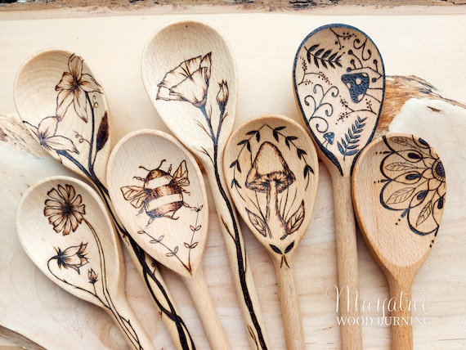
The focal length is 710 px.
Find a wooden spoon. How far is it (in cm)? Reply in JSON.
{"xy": [275, 197], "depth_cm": 45.6}
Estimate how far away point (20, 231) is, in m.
0.448
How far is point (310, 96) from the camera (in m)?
0.466
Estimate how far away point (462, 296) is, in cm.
45.4
